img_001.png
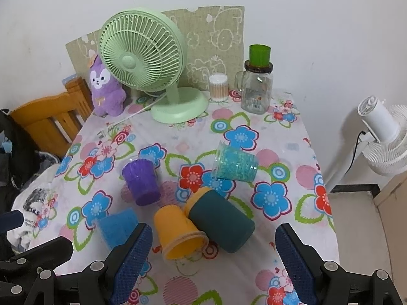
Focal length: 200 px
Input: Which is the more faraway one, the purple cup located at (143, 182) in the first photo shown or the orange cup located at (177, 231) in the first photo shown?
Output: purple cup
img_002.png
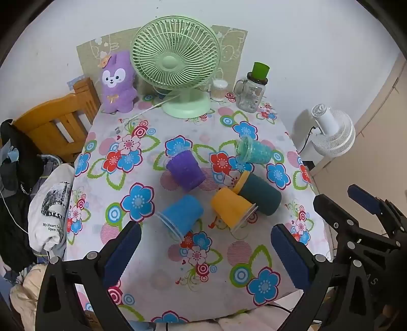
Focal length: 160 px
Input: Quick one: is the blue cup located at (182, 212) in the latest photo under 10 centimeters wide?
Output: yes
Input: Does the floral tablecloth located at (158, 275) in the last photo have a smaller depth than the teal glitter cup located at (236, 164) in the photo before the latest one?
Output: yes
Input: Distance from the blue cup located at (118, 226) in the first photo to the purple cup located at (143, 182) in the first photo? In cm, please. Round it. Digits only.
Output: 10
